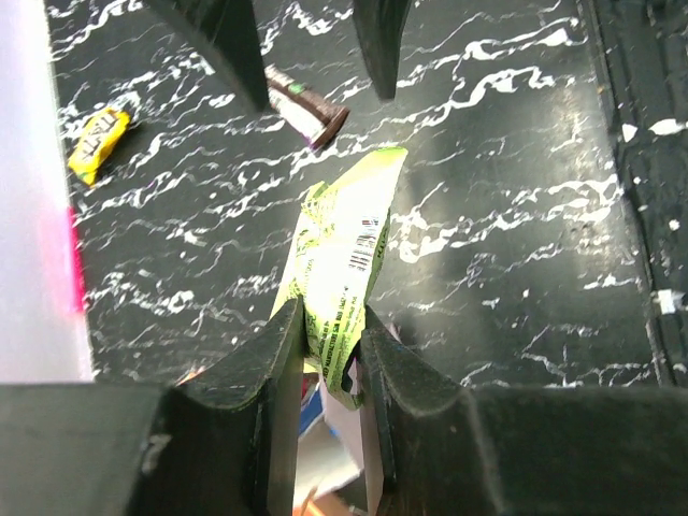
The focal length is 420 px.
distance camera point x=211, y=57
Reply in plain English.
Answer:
Its depth is about 197 mm.
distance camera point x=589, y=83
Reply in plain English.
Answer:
Its depth is about 400 mm.
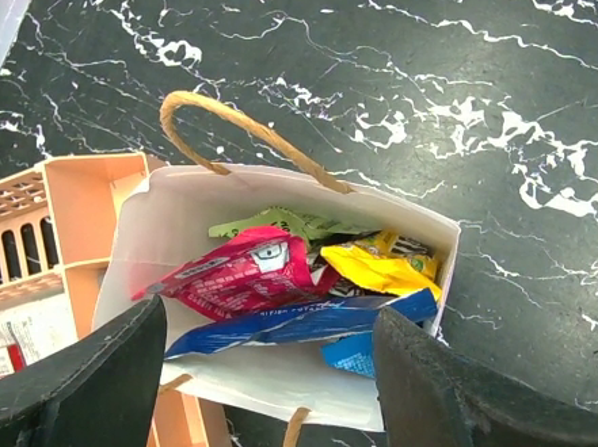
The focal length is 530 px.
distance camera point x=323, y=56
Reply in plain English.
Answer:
Its depth is about 440 mm.
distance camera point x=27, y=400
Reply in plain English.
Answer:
Its depth is about 75 mm.
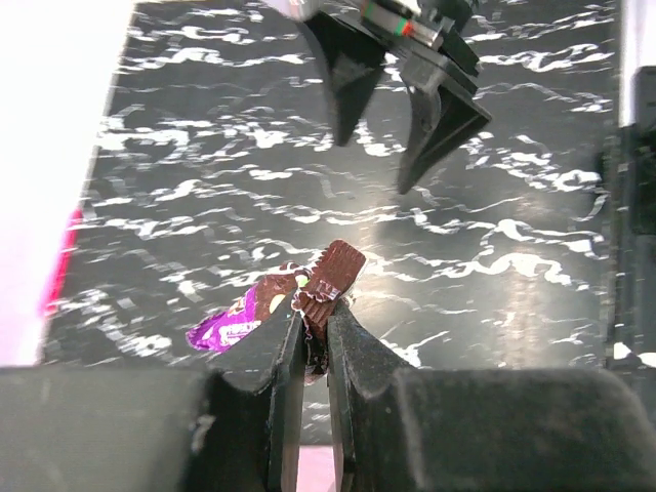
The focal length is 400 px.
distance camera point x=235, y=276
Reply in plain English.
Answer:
Its depth is about 523 mm.
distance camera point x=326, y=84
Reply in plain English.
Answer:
Its depth is about 290 mm.
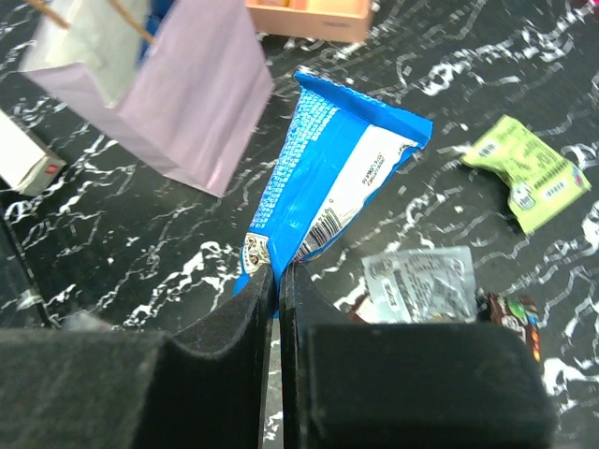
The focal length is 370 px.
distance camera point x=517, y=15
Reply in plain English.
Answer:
Its depth is about 404 mm.
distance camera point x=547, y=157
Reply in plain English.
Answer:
Its depth is about 348 mm.
